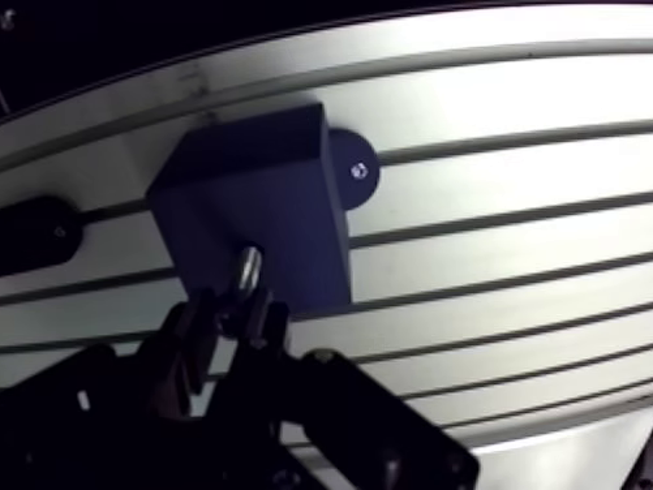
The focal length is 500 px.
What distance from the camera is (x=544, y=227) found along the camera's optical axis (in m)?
0.287

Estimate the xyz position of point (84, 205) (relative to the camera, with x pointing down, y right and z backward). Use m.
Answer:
(-0.025, -0.146, -0.276)

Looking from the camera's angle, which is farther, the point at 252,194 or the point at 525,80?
the point at 525,80

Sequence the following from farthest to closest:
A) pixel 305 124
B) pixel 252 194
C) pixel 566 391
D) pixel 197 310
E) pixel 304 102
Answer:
1. pixel 566 391
2. pixel 304 102
3. pixel 305 124
4. pixel 252 194
5. pixel 197 310

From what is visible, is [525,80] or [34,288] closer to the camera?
[525,80]

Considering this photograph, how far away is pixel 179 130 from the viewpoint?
0.830 feet

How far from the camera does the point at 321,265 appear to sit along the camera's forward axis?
21.6 centimetres

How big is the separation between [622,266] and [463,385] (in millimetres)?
154

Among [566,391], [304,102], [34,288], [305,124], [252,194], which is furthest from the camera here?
[566,391]

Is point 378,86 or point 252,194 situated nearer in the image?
point 252,194

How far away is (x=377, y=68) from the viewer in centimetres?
24.0

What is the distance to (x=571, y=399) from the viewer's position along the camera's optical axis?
0.390 m

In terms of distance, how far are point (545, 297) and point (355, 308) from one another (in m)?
0.132

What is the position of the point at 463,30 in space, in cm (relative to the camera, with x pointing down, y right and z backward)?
(-10.6, 6.7, -22.3)

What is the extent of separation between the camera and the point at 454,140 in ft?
0.837

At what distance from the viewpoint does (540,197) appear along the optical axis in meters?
0.275

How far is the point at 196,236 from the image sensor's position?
207mm

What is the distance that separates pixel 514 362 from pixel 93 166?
321 mm

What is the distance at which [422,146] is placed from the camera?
264 mm

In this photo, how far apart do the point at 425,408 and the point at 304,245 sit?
0.771ft

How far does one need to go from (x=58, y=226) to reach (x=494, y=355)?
0.311 m

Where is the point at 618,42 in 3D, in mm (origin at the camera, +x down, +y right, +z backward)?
(-113, 161, -225)

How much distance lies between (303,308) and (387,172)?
9.0cm
